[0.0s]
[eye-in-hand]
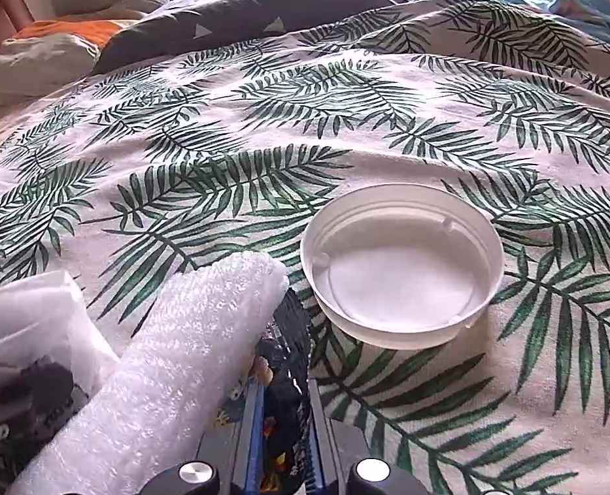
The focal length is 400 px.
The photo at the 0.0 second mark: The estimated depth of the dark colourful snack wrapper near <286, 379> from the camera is 11.6 cm.
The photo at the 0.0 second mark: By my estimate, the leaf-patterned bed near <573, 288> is 16.1 cm from the camera.
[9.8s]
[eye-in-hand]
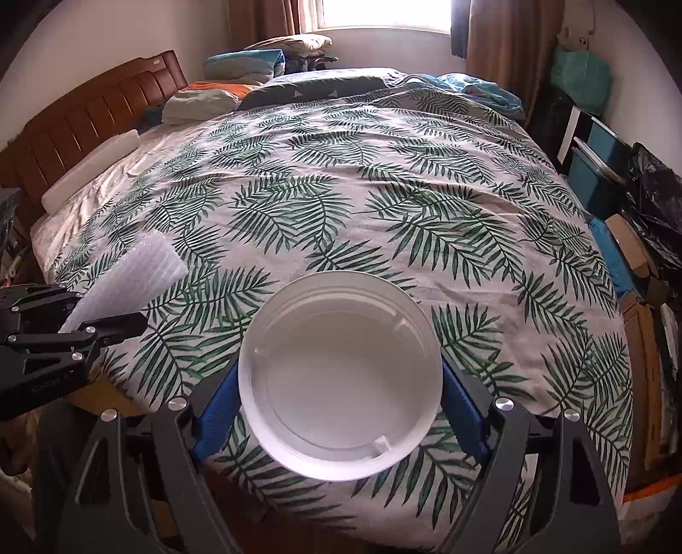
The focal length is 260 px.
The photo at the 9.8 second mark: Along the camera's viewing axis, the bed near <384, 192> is 33.9 cm out.
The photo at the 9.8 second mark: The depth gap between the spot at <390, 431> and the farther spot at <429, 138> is 37.4 cm.
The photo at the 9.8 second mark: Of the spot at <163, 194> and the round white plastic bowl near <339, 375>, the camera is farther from the spot at <163, 194>.
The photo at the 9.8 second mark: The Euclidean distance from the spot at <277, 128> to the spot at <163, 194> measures 33.2 cm.
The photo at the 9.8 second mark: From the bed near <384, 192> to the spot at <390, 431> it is 30.9 cm.
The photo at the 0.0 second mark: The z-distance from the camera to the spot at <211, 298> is 14.0 cm.
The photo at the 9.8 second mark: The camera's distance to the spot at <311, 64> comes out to 125.3 cm.
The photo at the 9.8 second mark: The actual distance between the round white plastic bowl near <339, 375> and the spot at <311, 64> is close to 185.2 cm.
